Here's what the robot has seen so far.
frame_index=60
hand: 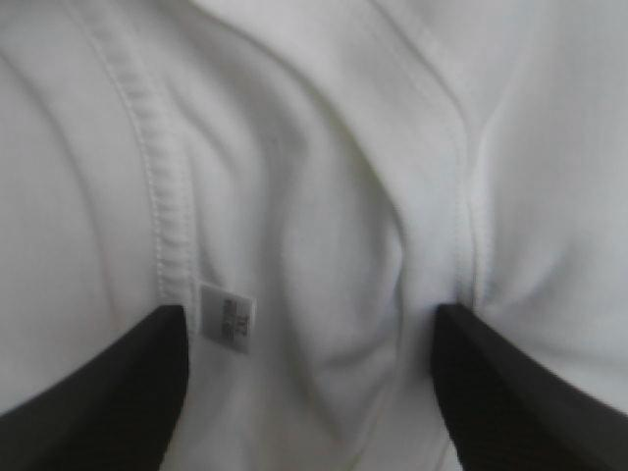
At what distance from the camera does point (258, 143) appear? around 11.3 cm
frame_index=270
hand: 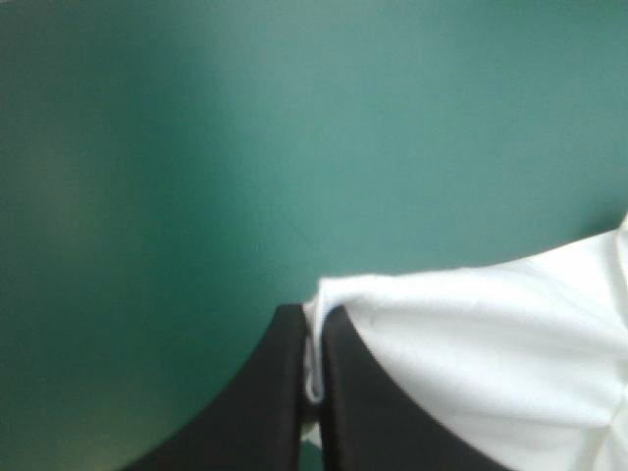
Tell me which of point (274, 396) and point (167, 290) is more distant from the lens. point (167, 290)
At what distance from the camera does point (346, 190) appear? around 41.4 cm
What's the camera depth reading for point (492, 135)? around 42.5 cm
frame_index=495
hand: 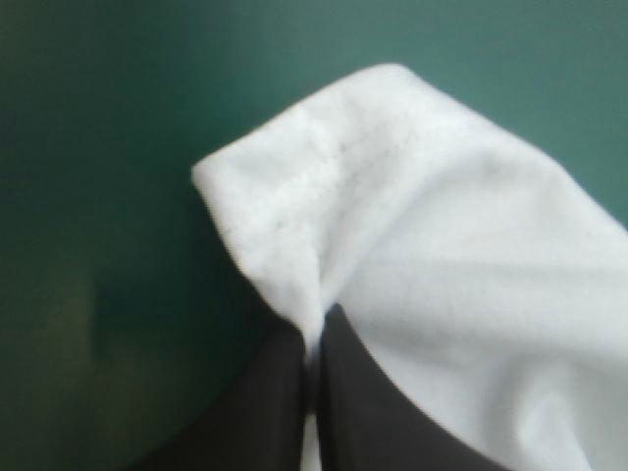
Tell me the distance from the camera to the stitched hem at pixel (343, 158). around 11.7 cm
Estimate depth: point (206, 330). around 12.5 cm
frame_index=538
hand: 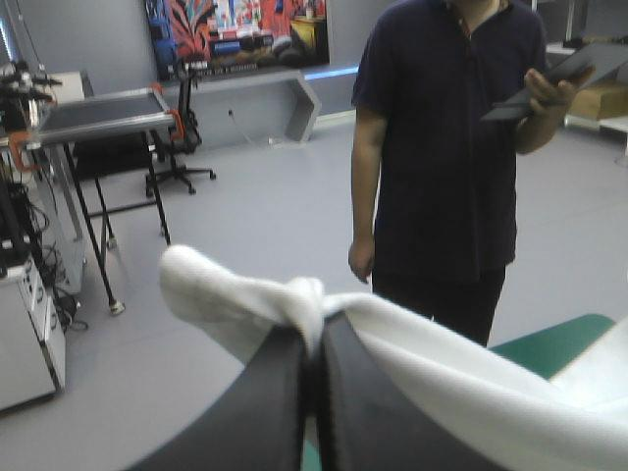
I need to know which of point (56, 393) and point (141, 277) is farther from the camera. point (141, 277)
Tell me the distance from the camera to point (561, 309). around 223.4 cm
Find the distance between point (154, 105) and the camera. around 224.5 cm
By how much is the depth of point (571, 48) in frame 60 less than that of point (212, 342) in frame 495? 2.1 cm
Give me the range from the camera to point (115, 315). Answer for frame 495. around 12.3 cm
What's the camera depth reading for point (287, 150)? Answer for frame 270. around 42.4 cm
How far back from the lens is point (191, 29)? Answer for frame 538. around 415.0 cm
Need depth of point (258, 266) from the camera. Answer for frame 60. around 12.0 cm
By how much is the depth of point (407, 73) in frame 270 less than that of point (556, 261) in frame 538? 214.7 cm
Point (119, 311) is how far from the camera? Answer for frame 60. around 12.8 cm
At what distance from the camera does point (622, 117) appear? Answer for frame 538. around 424.3 cm
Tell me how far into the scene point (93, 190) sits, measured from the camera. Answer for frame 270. around 41.6 cm
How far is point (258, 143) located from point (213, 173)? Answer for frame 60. around 1.3 cm
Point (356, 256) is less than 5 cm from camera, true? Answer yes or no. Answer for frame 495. no
